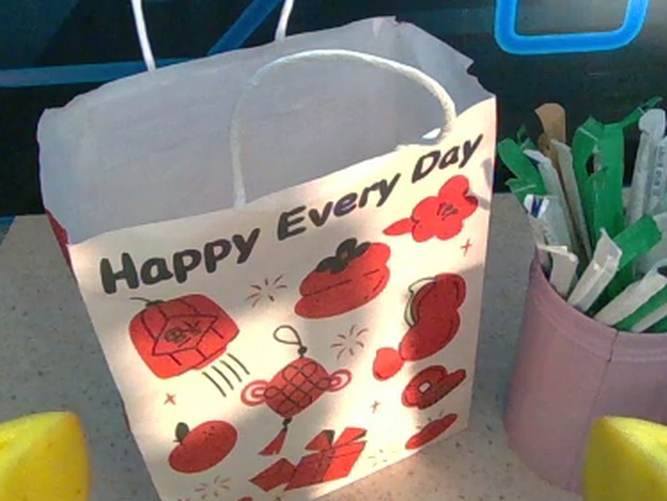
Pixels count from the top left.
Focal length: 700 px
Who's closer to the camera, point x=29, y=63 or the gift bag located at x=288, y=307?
It's the gift bag located at x=288, y=307.
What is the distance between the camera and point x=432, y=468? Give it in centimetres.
Somewhere near 48.0 centimetres.
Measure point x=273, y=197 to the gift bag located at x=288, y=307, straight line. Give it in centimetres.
Roughly 7.8 centimetres.
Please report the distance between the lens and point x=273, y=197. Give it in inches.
Depth: 11.2 inches.
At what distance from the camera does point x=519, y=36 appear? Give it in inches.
About 24.1 inches from the camera.
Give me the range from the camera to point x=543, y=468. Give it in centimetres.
Point x=543, y=468 sits about 46.5 centimetres away.
